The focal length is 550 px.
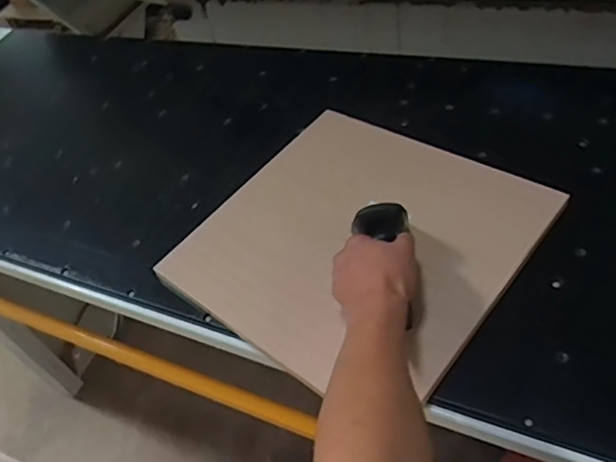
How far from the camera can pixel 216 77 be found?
3.592 ft

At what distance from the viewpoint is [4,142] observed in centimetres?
107.8

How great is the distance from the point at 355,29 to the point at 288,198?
0.701m

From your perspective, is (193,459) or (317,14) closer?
(317,14)

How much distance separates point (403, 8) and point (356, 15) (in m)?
0.117

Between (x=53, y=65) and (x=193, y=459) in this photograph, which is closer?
(x=53, y=65)

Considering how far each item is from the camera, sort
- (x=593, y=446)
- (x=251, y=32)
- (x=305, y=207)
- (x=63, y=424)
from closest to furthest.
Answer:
(x=593, y=446)
(x=305, y=207)
(x=251, y=32)
(x=63, y=424)

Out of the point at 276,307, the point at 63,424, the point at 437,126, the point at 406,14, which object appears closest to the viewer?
the point at 276,307

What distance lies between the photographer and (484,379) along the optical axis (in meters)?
0.582

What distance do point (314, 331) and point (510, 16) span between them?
857 millimetres

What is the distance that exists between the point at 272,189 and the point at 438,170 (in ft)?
0.773

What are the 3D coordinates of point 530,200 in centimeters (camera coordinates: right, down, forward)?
(27.0, -3.7, 69.2)

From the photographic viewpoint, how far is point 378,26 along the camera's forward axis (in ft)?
4.263

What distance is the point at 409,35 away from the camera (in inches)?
50.74

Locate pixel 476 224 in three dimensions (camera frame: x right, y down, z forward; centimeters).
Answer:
(20.4, -0.8, 68.7)

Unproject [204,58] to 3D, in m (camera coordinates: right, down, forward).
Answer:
(-0.212, -0.354, 1.131)

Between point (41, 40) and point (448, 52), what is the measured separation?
1.022 meters

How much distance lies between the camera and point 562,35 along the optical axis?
1.134 metres

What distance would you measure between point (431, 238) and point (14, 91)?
40.27 inches

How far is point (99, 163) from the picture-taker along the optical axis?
94.1cm

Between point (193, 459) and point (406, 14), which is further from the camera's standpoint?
point (193, 459)

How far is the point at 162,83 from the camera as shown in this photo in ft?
3.410

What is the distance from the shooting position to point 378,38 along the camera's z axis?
52.23 inches
